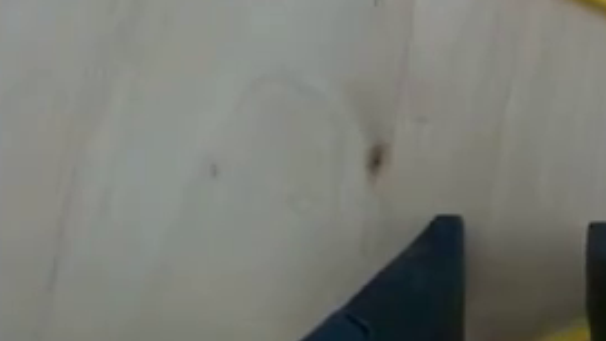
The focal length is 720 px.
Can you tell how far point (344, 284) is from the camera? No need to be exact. Around 10 cm.
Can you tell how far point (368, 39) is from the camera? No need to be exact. Around 11 cm.
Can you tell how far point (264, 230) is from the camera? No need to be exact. Around 11 cm.
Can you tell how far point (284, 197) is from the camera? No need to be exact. Around 11 cm.
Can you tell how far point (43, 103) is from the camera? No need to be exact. Around 11 cm.
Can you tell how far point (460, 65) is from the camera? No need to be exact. Around 11 cm.
